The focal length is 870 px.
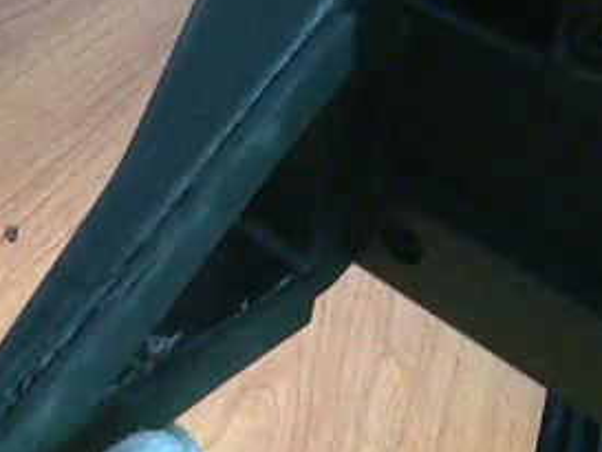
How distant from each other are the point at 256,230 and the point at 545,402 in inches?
13.42

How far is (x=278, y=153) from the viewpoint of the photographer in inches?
3.63

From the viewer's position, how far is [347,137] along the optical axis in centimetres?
11.4

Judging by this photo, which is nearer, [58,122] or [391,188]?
[391,188]

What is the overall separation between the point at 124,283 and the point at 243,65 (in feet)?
0.082

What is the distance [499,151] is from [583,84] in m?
0.022

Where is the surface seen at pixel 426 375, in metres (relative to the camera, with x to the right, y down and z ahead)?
(0.051, 0.063, 0.375)

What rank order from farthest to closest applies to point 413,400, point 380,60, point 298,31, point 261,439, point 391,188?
point 413,400 > point 261,439 > point 391,188 > point 380,60 > point 298,31

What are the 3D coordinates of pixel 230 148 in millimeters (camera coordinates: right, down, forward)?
(-7, -8, 85)

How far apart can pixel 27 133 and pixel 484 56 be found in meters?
0.202

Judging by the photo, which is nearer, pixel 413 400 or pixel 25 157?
pixel 25 157

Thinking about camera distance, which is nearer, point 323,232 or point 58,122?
point 323,232

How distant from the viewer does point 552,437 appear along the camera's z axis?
1.384 ft

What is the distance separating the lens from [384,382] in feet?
1.163

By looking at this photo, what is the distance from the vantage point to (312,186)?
0.116m

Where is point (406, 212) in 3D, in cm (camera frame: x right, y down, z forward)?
(1.5, -0.2, 13.0)

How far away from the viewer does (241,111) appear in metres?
0.085

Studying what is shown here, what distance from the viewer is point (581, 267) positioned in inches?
4.78

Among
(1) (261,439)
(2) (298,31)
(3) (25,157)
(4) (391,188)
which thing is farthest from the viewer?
(1) (261,439)

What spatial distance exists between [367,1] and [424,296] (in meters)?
0.057

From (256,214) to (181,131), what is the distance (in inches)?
1.63

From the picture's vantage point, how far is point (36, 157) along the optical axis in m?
0.276

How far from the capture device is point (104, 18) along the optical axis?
0.329 m
